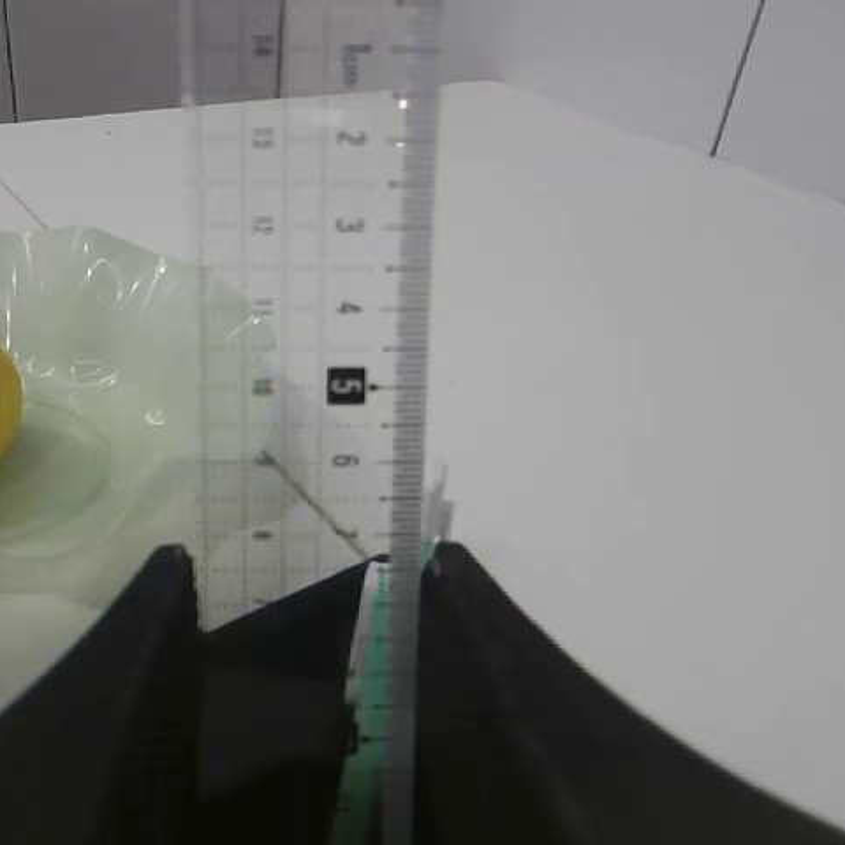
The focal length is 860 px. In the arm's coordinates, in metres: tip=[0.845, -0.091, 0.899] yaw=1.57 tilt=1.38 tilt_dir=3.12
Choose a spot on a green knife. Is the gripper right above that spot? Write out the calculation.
Green knife: pixel (365, 705)
Spot straight below the gripper: (299, 585)
Gap right in the picture ≈ 0.012 m
Gap up in the picture ≈ -0.008 m
Picture right, in the arm's axes = (cos(yaw), sin(yaw)) = (cos(1.57), sin(1.57)) = (0.001, 1.000)
Picture up, in the arm's axes = (-sin(yaw), cos(yaw)) = (-1.000, 0.001)
Move = gap right · picture right + gap up · picture up = 0.012 · (0.001, 1.000) + (-0.008) · (-1.000, 0.001) = (0.008, 0.012) m
New position = tip + move = (0.845, -0.091) + (0.008, 0.012) = (0.853, -0.079) m
Distance to move = √(0.008² + 0.012²) = 0.014 m
Lined up (within 0.02 m)? 0.014 < 0.02, so yes
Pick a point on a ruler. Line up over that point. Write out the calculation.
Ruler: pixel (310, 298)
Spot straight below the gripper: (299, 585)
Gap right in the picture ≈ -0.003 m
Gap up in the picture ≈ 0.017 m
Picture right, in the arm's axes = (cos(yaw), sin(yaw)) = (cos(1.57), sin(1.57)) = (0.001, 1.000)
Picture up, in the arm's axes = (-sin(yaw), cos(yaw)) = (-1.000, 0.001)
Move = gap right · picture right + gap up · picture up = -0.003 · (0.001, 1.000) + 0.017 · (-1.000, 0.001) = (-0.017, -0.003) m
New position = tip + move = (0.845, -0.091) + (-0.017, -0.003) = (0.828, -0.094) m
Distance to move = √((-0.017)² + (-0.003)²) = 0.017 m
Lined up already (within 0.02 m)? 0.017 < 0.02, so yes
